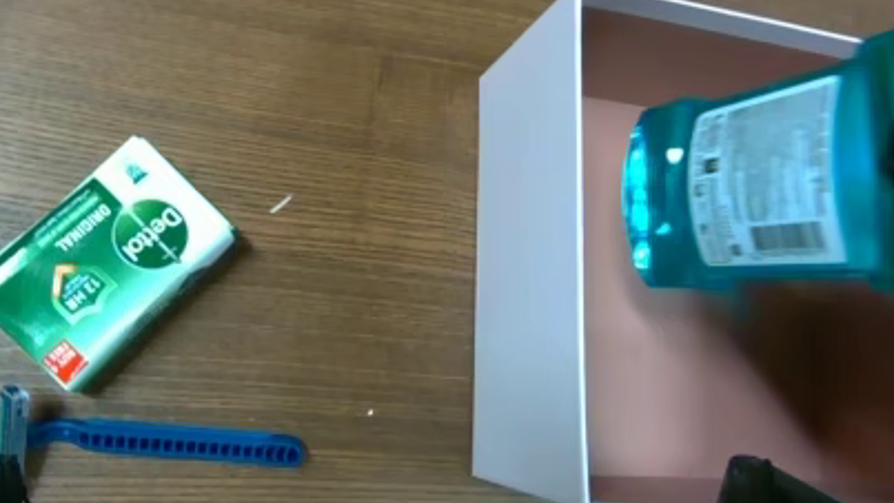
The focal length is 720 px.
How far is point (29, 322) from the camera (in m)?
0.26
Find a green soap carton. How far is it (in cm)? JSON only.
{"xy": [85, 280], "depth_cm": 26.5}
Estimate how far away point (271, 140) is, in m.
0.32
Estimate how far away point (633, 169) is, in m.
0.28
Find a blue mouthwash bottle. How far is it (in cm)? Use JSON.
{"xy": [764, 200], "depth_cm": 23.2}
